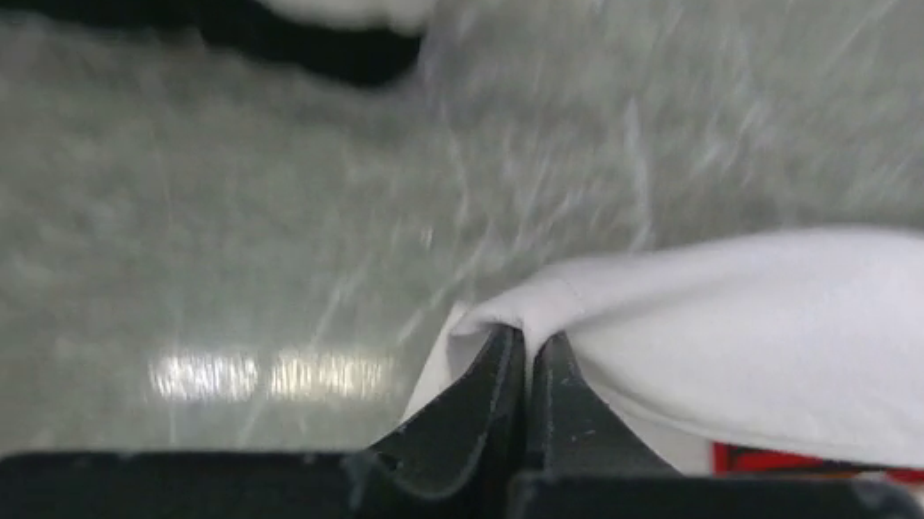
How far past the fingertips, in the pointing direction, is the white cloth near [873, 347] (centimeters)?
Approx. 3.9 cm.
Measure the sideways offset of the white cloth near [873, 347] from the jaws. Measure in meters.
Just about 0.105 m to the right.
